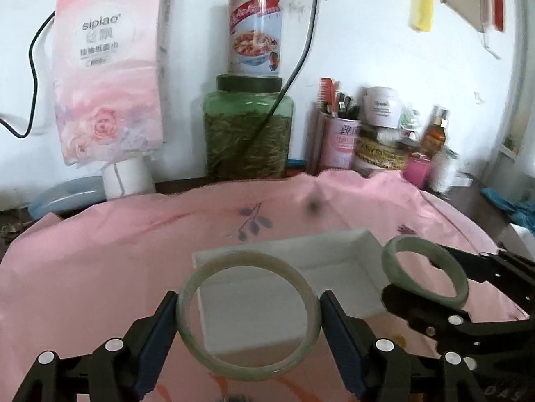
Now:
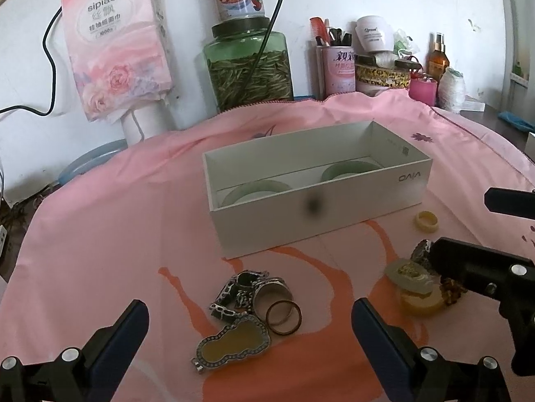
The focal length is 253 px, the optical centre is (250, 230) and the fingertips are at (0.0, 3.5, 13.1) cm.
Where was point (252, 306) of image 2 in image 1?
out of view
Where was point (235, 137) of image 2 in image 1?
[221, 215]
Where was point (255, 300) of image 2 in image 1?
out of view
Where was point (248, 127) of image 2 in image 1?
[236, 206]
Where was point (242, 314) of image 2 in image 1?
out of view
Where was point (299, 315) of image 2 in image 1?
out of view
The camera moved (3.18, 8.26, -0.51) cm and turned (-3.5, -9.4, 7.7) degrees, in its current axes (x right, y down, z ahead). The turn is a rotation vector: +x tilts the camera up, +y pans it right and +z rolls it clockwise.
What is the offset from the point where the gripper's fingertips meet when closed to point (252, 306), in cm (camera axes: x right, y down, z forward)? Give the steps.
Match in image 1: out of view, so can't triangulate
Estimated depth ~ 14.7 cm
Right of the camera ~ 0.1 cm
Down from the camera ~ 4.6 cm
From the fingertips = (right, down, depth) - fingertips = (0.1, 4.6, 14.7) - (0.0, 3.5, 13.1) = (0.1, 1.1, 1.6) cm
Is that point where the fingertips would close? maybe
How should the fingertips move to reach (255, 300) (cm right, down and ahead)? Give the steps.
Match in image 1: out of view, so can't triangulate
Estimated depth ~ 14.8 cm
Right of the camera ~ 0.3 cm
Down from the camera ~ 4.3 cm
From the fingertips = (right, down, depth) - fingertips = (0.3, 4.3, 14.8) - (0.0, 3.5, 13.1) = (0.3, 0.8, 1.7) cm
Is that point where the fingertips would close? maybe
